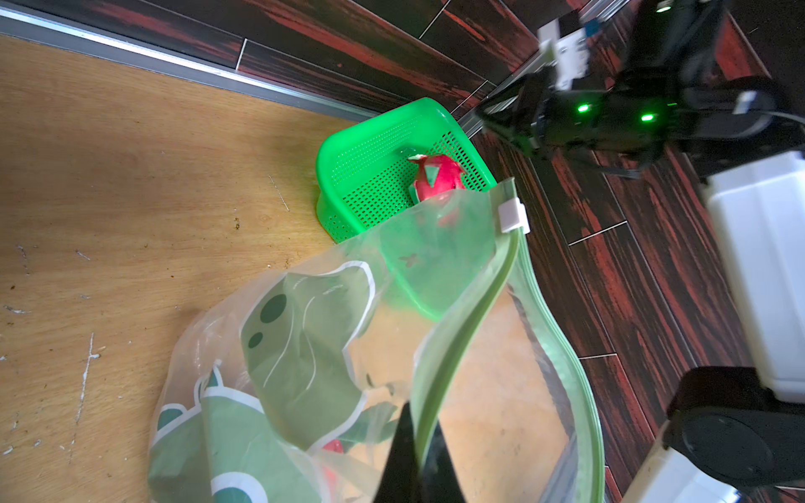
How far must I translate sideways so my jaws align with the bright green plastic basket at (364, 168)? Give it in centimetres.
Left by 7.6 cm.
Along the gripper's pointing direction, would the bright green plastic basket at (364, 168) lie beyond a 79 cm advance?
No.
